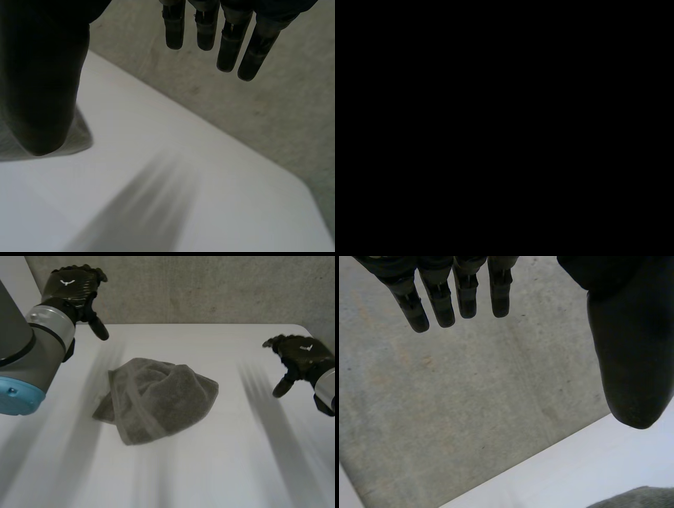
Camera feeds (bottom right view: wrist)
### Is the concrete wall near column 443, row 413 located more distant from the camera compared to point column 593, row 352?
No

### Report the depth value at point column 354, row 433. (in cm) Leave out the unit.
56.3

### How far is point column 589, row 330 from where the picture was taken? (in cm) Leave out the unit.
70.2

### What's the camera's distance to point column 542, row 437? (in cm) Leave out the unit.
67.7

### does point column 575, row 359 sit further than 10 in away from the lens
Yes

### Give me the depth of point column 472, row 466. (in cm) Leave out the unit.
63.2

